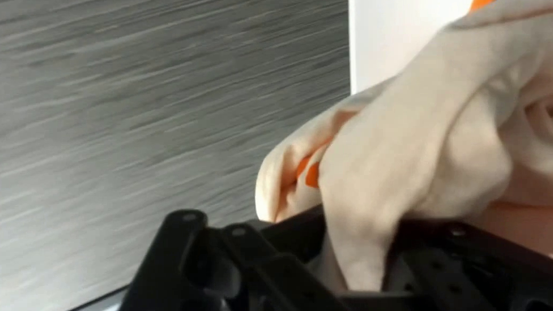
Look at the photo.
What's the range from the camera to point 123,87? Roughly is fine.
614 millimeters
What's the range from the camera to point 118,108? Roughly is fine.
630 millimeters
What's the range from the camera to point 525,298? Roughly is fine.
103 millimeters
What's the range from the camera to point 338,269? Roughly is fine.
127 millimeters
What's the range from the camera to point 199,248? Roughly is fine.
112 millimeters
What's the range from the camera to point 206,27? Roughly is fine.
629 millimeters
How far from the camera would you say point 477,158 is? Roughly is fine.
117 millimeters
